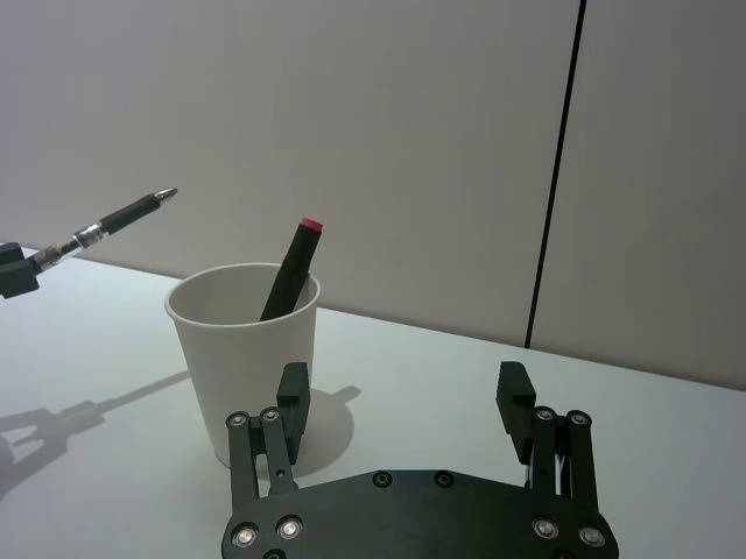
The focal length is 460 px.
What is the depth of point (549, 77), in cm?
34.8
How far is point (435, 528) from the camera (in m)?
0.10
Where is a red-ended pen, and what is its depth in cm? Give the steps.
Location: (296, 262)
Edges: (279, 267), (305, 277)
Apparent size = √((305 − 279)² + (277 − 267)²) = 28 px
Actual size ≈ 1.7 cm
Distance from the camera = focal length × actual size / apparent size = 460 × 1.7 / 28 = 27.9 cm
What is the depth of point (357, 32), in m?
0.38
